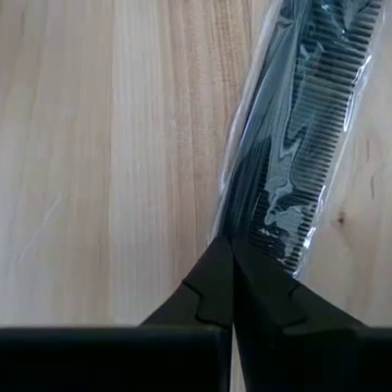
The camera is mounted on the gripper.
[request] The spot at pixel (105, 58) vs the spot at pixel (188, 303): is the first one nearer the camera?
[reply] No
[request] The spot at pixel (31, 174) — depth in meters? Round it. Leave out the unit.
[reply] 0.12
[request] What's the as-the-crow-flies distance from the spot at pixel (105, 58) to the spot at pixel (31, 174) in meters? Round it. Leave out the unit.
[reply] 0.04
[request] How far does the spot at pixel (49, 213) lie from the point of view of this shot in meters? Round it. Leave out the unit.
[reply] 0.12
